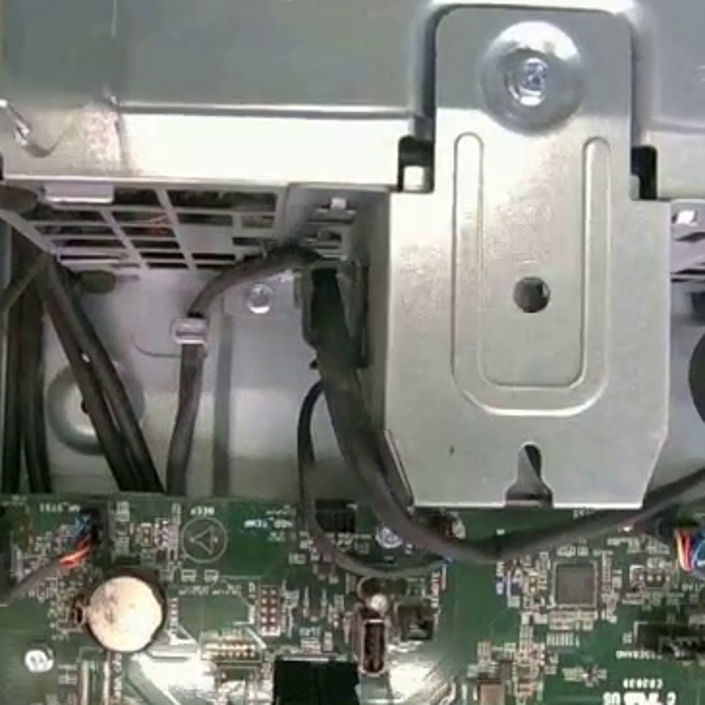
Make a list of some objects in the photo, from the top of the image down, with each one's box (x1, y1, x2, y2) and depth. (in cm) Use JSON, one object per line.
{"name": "silver metal bracket", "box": [371, 8, 670, 508], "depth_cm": 12.9}
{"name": "black cable", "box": [166, 245, 321, 496], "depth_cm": 17.5}
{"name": "black cable", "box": [48, 267, 162, 493], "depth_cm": 21.5}
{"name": "black cable", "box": [37, 267, 141, 491], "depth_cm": 21.6}
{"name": "black cable", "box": [15, 290, 52, 494], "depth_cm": 21.8}
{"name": "black cable", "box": [0, 299, 25, 494], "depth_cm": 21.9}
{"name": "silver metal bracket", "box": [172, 317, 209, 348], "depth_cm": 21.8}
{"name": "black cable", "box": [297, 382, 440, 579], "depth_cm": 20.6}

